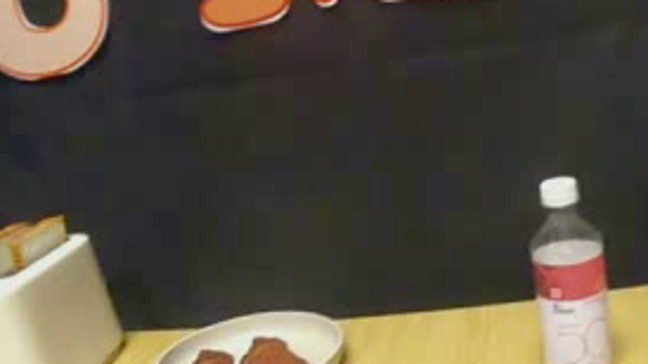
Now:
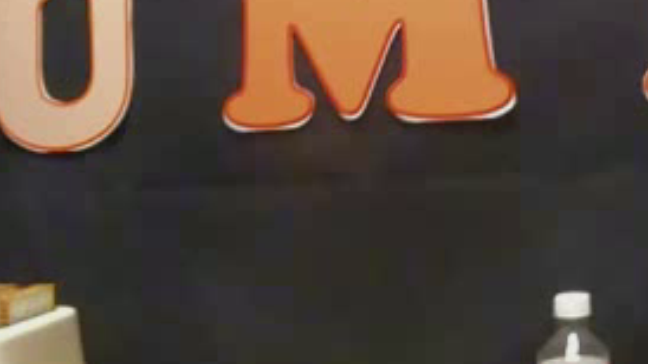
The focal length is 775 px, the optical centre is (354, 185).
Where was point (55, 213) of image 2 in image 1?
[58, 137]
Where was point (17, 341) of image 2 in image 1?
[35, 283]
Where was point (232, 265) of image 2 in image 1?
[238, 167]
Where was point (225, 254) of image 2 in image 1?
[229, 157]
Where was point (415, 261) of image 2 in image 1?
[414, 144]
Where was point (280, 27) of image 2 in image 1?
out of view
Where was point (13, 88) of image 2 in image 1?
out of view
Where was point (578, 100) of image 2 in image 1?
out of view
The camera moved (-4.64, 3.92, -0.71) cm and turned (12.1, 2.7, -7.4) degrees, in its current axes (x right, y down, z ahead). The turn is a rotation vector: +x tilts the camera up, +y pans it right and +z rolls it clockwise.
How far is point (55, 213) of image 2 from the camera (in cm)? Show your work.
Same point in image 1: (58, 137)
Lens distortion: too large to triangulate
Depth ≈ 97.8 cm
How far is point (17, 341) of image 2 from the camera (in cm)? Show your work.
Same point in image 1: (35, 283)
Lens distortion: too large to triangulate
Depth ≈ 65.9 cm
